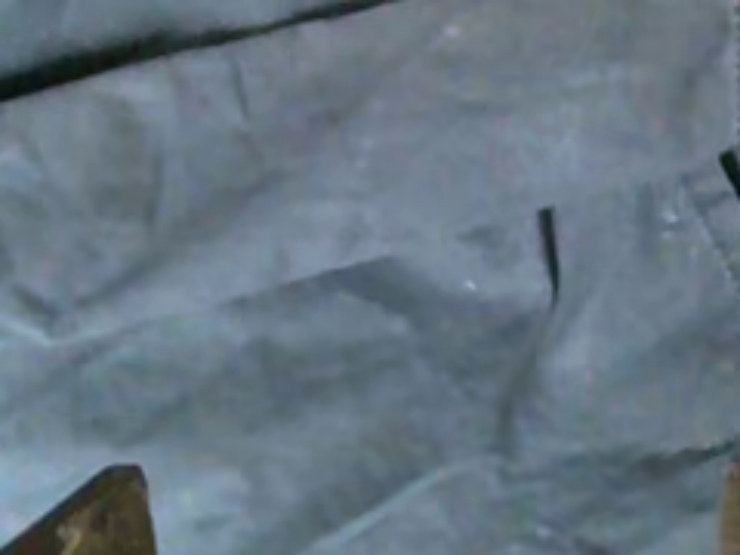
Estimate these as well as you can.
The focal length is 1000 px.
What's the depth to the spot at column 587, row 285? Tell me briefly. 28.9 cm or so.
how far is it the spot at column 390, row 205 to the spot at column 365, row 1
Tell me briefly. Roughly 5.9 cm in a straight line.
Depth of the spot at column 470, row 519 from the viewer? Tell me briefly. Depth: 31.9 cm.
How far from the camera would you say the spot at column 467, row 420 is? Tell me briefly. 31.1 cm from the camera.
How far does the camera sit from the spot at column 698, row 359? Answer in a sentence. I'd say 28.6 cm.
